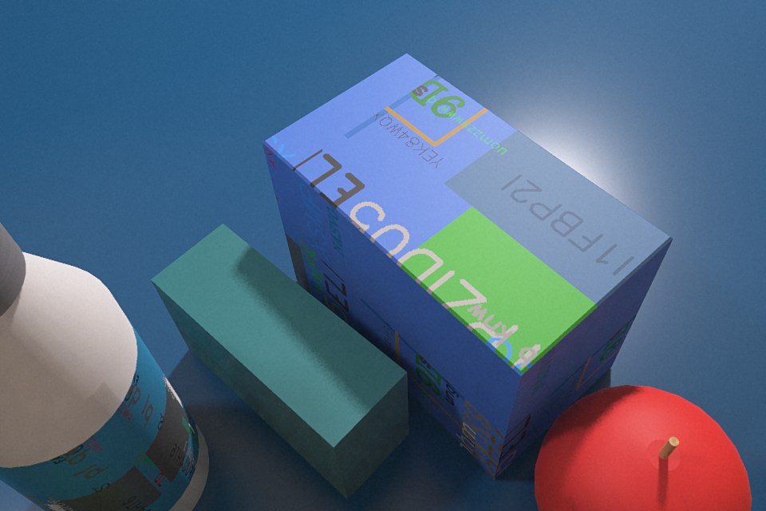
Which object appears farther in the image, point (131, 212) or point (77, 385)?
point (131, 212)

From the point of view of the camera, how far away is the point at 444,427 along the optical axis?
0.262 meters

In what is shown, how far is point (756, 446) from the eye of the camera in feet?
0.841

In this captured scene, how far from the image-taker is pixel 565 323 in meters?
0.193

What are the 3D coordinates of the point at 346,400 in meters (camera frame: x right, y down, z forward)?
(-0.011, 0.044, 0.219)

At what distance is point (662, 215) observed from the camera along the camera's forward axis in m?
0.317

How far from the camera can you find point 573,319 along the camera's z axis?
0.636ft

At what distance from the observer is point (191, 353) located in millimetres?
288

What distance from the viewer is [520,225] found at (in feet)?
0.699

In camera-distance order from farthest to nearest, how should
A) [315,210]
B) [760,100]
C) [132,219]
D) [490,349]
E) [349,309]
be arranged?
[760,100], [132,219], [349,309], [315,210], [490,349]

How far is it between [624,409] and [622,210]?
59 mm

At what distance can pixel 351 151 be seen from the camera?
233 mm

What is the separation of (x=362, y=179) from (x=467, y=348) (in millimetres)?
63

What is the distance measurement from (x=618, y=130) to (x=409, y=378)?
0.564ft

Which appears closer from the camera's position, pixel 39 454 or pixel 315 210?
pixel 39 454

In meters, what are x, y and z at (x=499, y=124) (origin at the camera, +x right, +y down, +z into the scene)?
(0.039, -0.043, 0.237)

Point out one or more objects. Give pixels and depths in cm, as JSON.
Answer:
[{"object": "block", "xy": [288, 358], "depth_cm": 22.8}]

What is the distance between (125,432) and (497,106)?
24.3 cm
